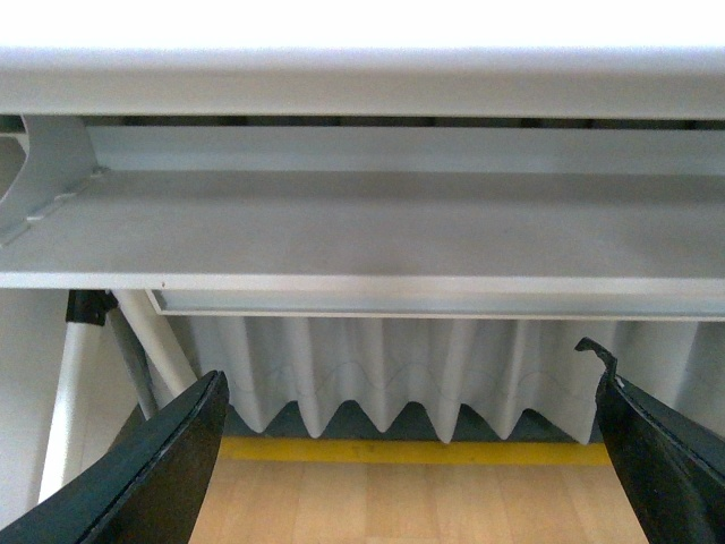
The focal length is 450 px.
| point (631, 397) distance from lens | 0.087 meters |
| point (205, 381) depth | 0.092 meters |
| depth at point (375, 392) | 0.825 meters |
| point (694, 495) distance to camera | 0.072 meters |
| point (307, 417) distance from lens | 0.845 meters |
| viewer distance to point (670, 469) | 0.077 meters |
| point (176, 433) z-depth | 0.077 meters |
